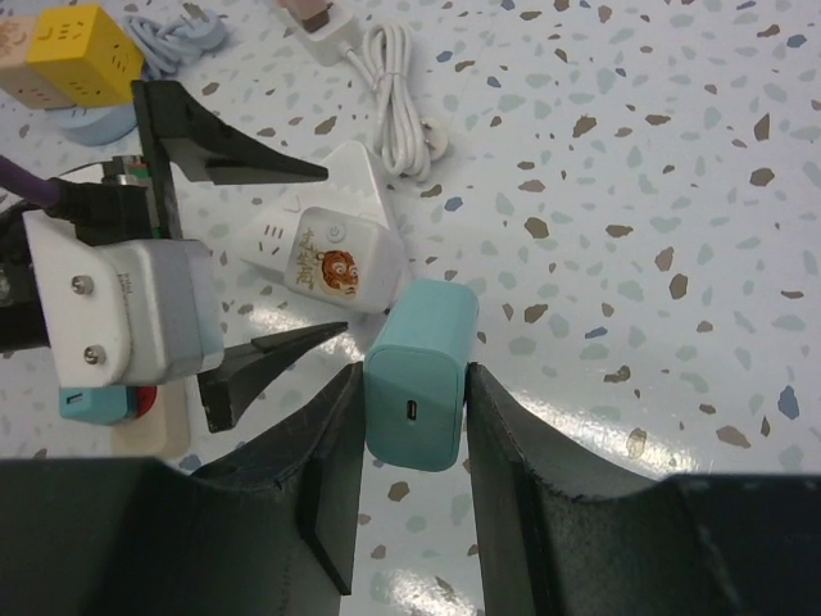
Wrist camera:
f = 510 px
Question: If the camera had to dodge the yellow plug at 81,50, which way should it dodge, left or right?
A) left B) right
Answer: B) right

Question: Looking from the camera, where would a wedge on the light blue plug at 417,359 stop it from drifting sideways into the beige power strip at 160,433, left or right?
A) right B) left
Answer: B) left

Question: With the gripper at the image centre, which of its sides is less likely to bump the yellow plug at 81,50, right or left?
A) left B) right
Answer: B) right

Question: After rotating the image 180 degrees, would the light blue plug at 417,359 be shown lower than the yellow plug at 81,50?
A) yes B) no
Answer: B) no

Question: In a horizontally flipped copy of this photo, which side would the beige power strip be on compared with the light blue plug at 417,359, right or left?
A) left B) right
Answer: B) right

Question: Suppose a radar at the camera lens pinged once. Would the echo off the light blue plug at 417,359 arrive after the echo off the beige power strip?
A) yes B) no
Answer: B) no

